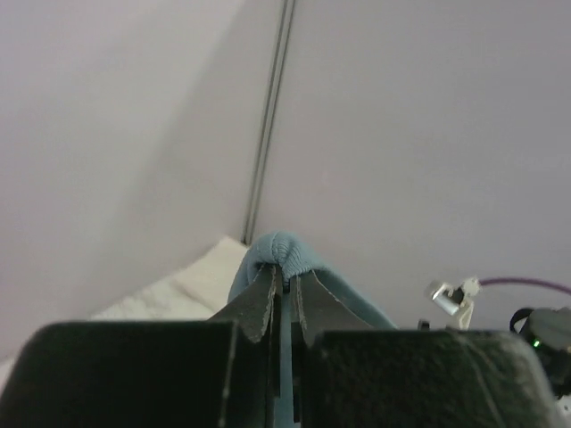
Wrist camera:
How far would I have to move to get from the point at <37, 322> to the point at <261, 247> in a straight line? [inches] About 30.9 inches
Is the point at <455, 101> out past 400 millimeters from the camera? Yes
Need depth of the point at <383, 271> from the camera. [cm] About 93.9 centimeters
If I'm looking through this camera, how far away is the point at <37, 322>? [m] About 0.702 meters
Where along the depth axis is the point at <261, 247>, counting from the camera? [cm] About 13.5 centimeters
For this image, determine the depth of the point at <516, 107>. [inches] About 26.3 inches
